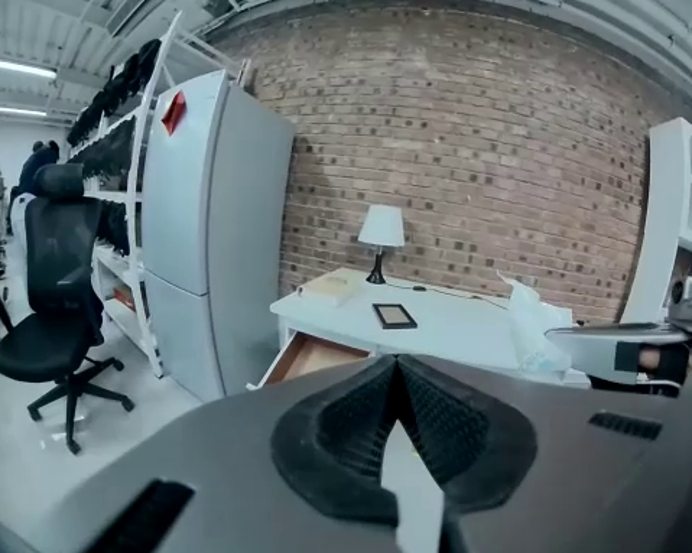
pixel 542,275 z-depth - 87 centimeters.
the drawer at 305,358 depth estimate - 82 centimeters.
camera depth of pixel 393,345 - 57 centimeters.
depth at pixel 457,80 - 77 centimeters.
